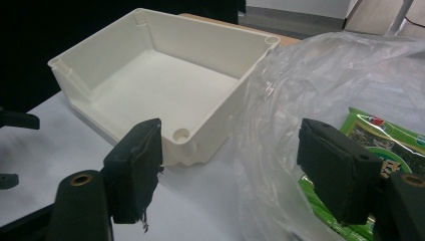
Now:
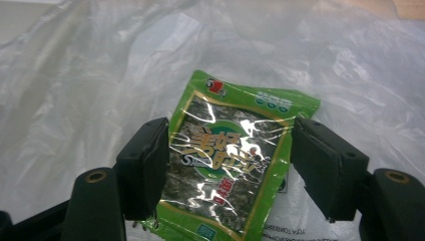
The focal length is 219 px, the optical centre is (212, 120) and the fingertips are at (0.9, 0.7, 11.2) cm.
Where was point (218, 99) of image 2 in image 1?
[378, 132]
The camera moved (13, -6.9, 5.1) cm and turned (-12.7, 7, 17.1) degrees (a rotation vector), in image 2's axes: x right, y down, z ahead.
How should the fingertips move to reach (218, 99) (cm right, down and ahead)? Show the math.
Match in image 1: (378, 132)
Lens distortion: small
With the camera's turn undone = (378, 132) rotated by (12.7, -7, -17.1) degrees = (334, 41)
Shift in x = 334 - 218 = 116 px
Pixels from centre = 334 - 212 = 122 px
Depth = (focal length * move right - pixels from centre * move ahead) / shift = (219 * 13 - 122 * 5.1) / 116 = (2847 - 622.2) / 116 = 2224.8 / 116 = 19.2 cm
Right of the camera = (x - centre x) * depth / focal length = (218 - 212) * 19.2 / 219 = 0.5 cm
Down from the camera = (y - centre y) * depth / focal length = (99 - 120) * 19.2 / 219 = -1.8 cm
From the fingertips = (right, down, depth) - fingertips = (0.5, -1.8, 19.2) - (0.9, 0.7, 11.2) = (-0.4, -2.5, 8.0) cm
If I closed now, would that point be between the fingertips? no
